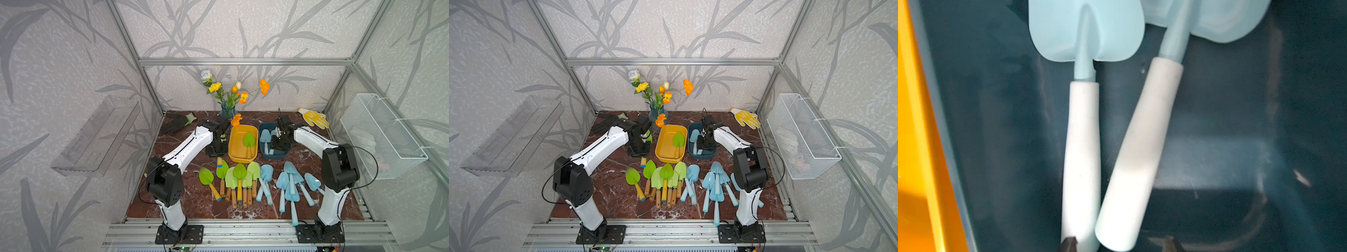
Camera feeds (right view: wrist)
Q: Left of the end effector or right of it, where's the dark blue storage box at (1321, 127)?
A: Right, that's it.
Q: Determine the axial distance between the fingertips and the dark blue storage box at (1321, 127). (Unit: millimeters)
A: The dark blue storage box at (1321, 127) is 18 mm ahead.
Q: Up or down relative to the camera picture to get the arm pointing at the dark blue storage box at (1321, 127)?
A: Up, as the camera sees it.
